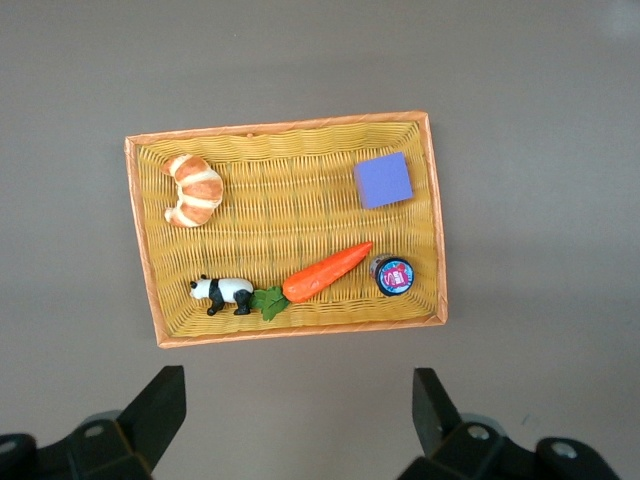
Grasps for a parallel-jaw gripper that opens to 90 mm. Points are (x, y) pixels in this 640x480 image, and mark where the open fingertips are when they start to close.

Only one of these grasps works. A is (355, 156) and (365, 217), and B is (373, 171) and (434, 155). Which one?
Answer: A

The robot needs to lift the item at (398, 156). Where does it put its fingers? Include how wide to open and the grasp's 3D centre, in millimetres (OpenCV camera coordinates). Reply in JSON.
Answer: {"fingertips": [[350, 190], [410, 173]], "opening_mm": 84, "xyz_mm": [78, -85, 526]}

